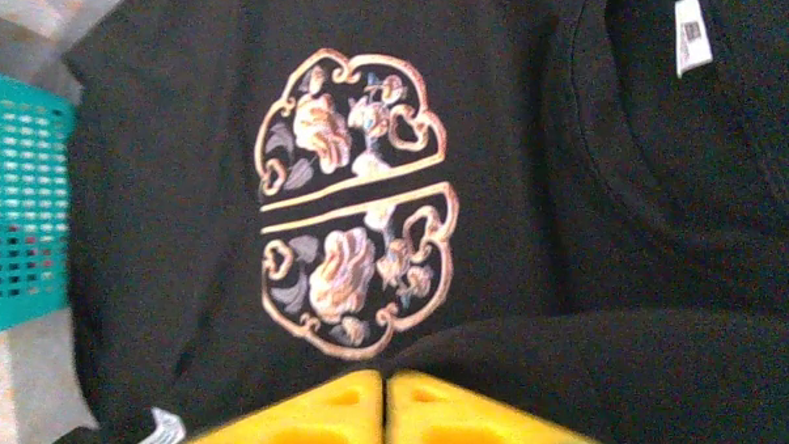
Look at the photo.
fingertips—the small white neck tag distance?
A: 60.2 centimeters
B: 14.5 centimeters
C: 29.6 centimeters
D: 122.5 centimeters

B: 14.5 centimeters

